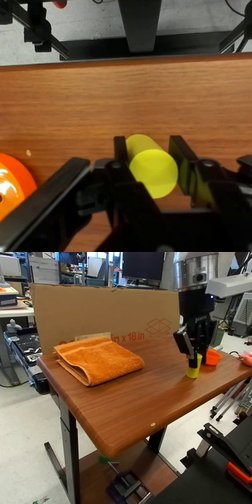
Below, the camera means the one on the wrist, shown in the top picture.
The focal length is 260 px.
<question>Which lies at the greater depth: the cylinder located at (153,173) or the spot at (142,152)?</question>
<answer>spot at (142,152)</answer>
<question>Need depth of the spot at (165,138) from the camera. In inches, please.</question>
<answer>8.6</answer>
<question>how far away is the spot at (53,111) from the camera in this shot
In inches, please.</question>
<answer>8.8</answer>
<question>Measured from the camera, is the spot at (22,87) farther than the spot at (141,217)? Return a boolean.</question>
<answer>True</answer>
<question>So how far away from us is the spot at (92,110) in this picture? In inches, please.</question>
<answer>8.7</answer>
